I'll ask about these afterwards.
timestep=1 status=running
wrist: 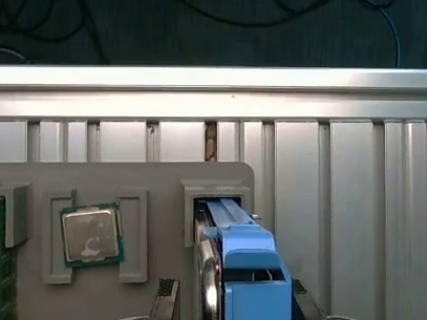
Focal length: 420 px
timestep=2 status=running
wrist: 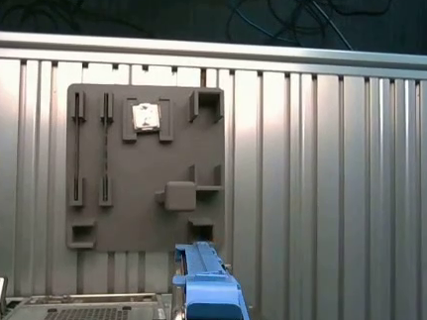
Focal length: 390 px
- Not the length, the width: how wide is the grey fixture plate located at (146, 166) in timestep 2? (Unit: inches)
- 8.0 in.
